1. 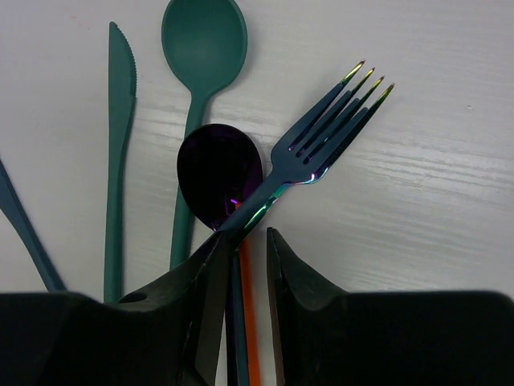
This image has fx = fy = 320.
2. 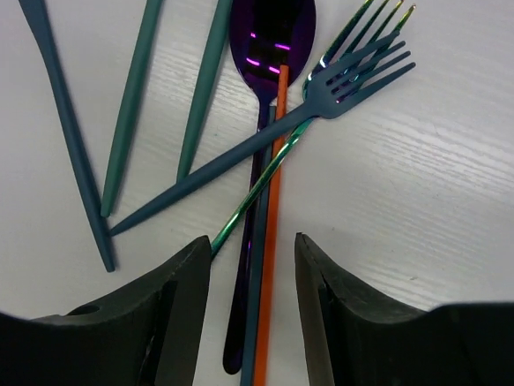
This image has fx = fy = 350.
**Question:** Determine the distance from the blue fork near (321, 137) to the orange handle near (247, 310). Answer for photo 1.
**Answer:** Roughly 3.6 inches

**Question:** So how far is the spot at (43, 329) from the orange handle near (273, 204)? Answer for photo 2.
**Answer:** Roughly 5.7 inches

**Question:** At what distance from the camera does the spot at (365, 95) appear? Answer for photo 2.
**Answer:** Roughly 6.6 inches

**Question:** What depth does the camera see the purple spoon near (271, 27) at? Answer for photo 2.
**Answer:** Roughly 6.3 inches

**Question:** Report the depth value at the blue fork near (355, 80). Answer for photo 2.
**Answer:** Roughly 6.6 inches

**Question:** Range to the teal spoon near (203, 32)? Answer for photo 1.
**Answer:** Roughly 5.8 inches

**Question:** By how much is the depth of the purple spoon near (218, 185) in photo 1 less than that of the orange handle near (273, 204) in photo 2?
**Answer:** 1.2 inches

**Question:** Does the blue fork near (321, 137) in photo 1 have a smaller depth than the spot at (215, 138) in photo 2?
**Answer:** Yes

